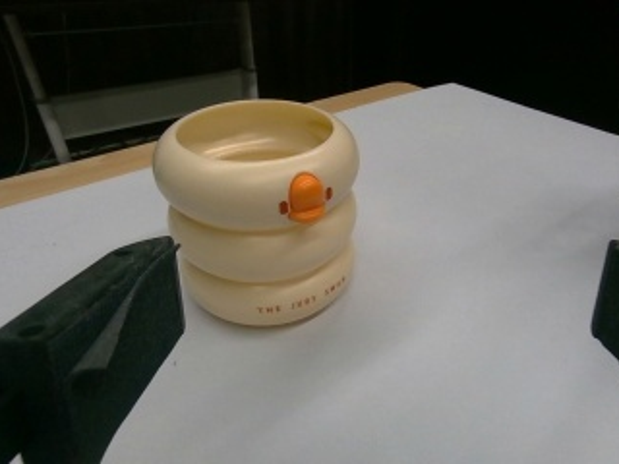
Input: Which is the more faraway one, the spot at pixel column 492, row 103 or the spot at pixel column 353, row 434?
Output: From the camera's viewpoint, the farther of the spot at pixel column 492, row 103 and the spot at pixel column 353, row 434 is the spot at pixel column 492, row 103.
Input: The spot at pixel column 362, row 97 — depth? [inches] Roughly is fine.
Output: The spot at pixel column 362, row 97 is at a depth of 24 inches.
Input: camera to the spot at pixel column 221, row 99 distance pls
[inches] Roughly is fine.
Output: Looking through the camera, the spot at pixel column 221, row 99 is about 70 inches away.
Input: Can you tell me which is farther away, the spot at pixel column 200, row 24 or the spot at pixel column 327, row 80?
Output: Between the spot at pixel column 327, row 80 and the spot at pixel column 200, row 24, the one that lies farther from the camera is the spot at pixel column 327, row 80.
